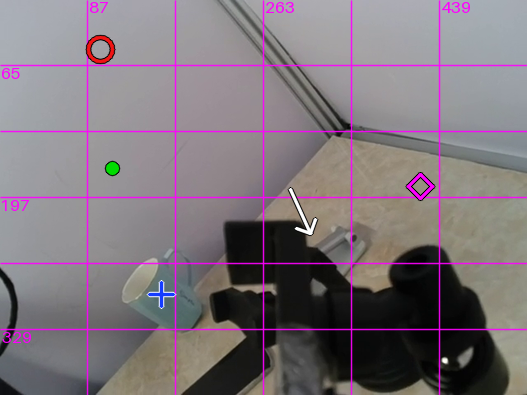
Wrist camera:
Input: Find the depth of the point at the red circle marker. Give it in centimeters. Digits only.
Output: 62.4
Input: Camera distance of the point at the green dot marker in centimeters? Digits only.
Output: 67.5
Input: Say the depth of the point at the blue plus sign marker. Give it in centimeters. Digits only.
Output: 59.7
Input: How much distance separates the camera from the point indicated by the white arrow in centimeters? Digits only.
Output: 61.7
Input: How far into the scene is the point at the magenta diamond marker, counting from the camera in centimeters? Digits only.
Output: 52.6
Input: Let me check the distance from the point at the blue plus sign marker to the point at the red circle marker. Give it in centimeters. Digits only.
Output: 39.4
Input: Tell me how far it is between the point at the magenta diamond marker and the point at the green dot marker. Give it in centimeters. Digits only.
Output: 47.8
